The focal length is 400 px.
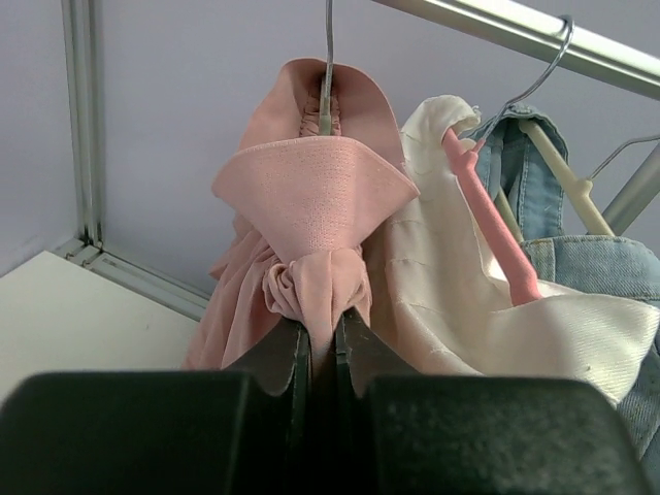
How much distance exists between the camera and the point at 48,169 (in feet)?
1.909

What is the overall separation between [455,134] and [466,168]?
6.7 centimetres

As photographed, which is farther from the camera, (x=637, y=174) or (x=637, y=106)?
(x=637, y=106)

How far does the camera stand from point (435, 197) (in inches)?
10.21

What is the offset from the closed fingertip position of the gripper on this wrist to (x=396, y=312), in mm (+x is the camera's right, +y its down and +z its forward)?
(34, 12, 53)

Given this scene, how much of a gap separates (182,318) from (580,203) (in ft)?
1.827

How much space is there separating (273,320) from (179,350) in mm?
522

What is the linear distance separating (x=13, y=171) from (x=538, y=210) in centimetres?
64.2

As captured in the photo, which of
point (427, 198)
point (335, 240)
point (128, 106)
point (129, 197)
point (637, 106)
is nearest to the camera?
point (335, 240)

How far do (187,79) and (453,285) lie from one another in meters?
0.479

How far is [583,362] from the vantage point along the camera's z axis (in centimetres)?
12.8

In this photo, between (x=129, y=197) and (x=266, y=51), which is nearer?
(x=266, y=51)

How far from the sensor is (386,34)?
1.459ft

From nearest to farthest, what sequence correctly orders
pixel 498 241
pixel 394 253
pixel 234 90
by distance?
pixel 498 241 → pixel 394 253 → pixel 234 90

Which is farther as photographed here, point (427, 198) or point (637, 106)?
point (637, 106)

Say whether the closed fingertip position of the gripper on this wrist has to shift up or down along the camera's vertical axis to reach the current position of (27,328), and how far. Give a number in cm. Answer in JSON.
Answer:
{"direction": "down", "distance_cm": 8.5}

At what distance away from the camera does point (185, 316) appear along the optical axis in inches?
25.14

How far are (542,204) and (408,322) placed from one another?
0.268m

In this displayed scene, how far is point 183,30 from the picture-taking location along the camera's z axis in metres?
0.496

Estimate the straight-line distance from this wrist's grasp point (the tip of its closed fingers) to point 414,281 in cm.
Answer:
8.3

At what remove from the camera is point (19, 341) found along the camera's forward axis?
1.705 ft

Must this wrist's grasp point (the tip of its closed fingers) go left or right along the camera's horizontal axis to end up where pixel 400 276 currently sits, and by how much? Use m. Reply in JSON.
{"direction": "right", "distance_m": 0.040}

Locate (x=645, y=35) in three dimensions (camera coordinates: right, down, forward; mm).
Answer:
(319, -220, 406)

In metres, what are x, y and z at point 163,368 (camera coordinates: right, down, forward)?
(-0.235, 0.164, 0.558)

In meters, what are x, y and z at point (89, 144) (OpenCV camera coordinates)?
(-0.370, -0.163, 0.608)

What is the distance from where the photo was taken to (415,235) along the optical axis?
0.795ft

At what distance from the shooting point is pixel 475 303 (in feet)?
0.605
